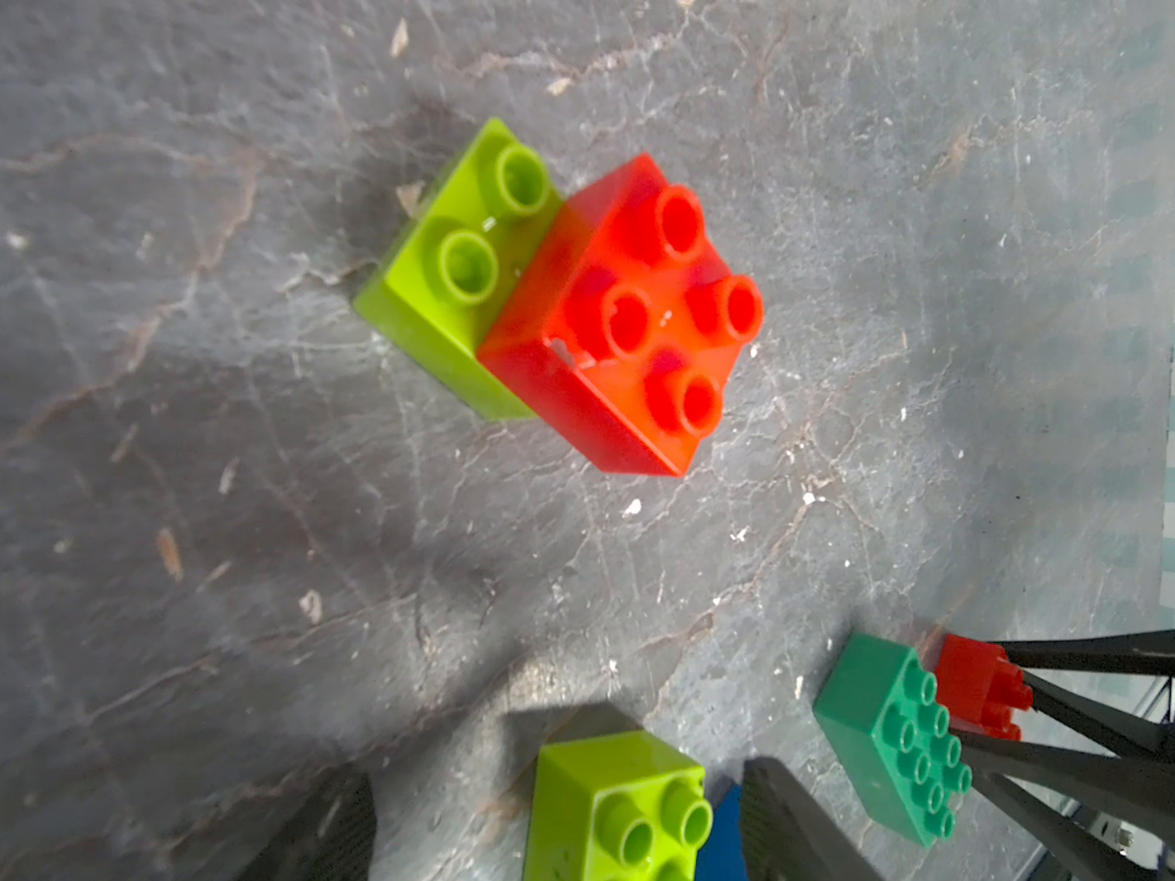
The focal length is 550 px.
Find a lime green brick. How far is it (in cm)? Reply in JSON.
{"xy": [619, 825], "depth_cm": 10.2}
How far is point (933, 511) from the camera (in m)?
0.22
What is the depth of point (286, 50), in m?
0.09
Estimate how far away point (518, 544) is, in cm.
11.3
